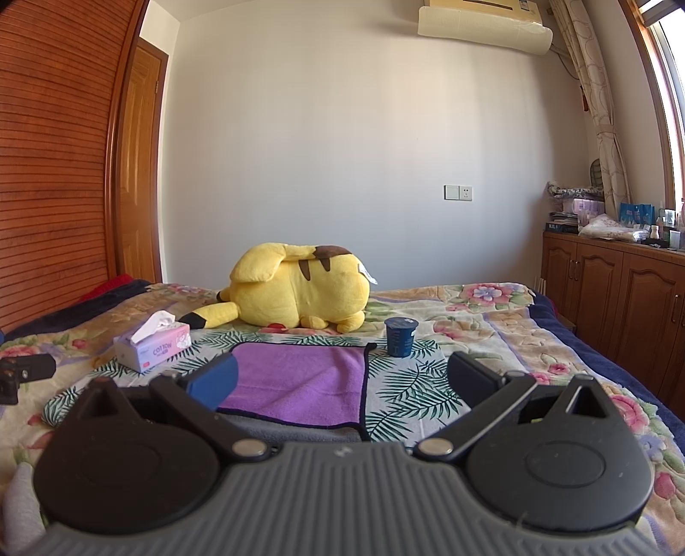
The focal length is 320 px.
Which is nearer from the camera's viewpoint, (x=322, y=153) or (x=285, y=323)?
(x=285, y=323)

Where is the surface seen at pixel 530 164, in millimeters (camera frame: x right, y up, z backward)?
(1101, 695, -1555)

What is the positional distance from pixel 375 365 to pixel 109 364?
523 mm

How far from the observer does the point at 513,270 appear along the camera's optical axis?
5.559ft

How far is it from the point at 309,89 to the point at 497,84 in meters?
1.135

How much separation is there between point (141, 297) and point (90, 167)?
47.8 centimetres

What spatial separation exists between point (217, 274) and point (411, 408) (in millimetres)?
1720

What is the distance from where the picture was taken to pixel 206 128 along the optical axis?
66.42 inches

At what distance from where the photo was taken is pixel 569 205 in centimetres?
138.9

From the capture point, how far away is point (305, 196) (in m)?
1.729

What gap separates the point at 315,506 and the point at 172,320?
2.136ft

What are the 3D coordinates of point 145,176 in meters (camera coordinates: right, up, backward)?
(-1.255, 0.657, -1.633)

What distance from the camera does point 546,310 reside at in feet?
2.831

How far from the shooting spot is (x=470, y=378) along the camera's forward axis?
0.339ft

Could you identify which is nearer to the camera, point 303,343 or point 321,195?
point 303,343

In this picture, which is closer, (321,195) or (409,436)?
(409,436)

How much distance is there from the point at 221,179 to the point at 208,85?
0.677 metres

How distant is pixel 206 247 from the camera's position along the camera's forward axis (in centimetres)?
184.4

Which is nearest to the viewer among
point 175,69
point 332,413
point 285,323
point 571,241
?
point 332,413

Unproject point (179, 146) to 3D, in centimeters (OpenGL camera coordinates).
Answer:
(-107.4, 87.7, -172.2)

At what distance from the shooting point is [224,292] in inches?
37.78

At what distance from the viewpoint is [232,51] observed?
1.561m

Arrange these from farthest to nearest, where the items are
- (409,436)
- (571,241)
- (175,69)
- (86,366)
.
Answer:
(175,69) > (571,241) > (86,366) > (409,436)
